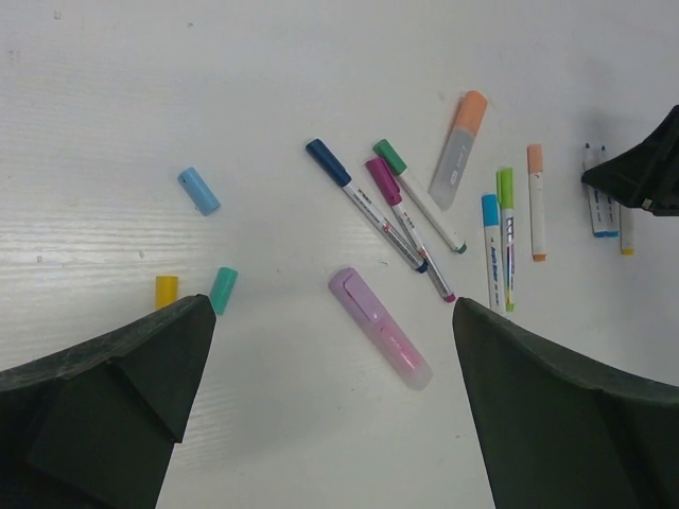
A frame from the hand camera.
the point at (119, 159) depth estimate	25.1 centimeters
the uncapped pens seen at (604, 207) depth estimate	48.7 centimeters
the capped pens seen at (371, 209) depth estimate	32.5 centimeters
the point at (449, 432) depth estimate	36.0 centimeters
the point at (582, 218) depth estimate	47.3 centimeters
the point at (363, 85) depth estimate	34.1 centimeters
